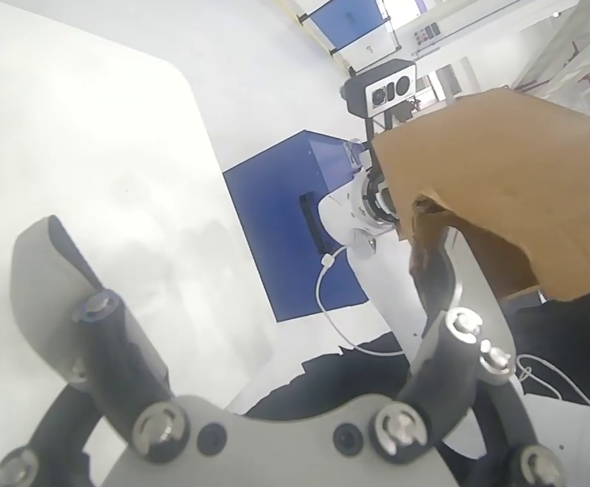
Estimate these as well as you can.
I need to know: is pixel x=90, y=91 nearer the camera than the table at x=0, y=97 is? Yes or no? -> No.
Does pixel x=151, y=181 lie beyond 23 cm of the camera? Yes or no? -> Yes.
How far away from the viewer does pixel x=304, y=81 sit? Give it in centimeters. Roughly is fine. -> 371 cm.
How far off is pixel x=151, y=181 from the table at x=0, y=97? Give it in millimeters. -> 201 mm.
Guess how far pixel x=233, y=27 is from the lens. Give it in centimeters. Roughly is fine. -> 248 cm.
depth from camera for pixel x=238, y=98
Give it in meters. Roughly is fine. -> 2.23 m.
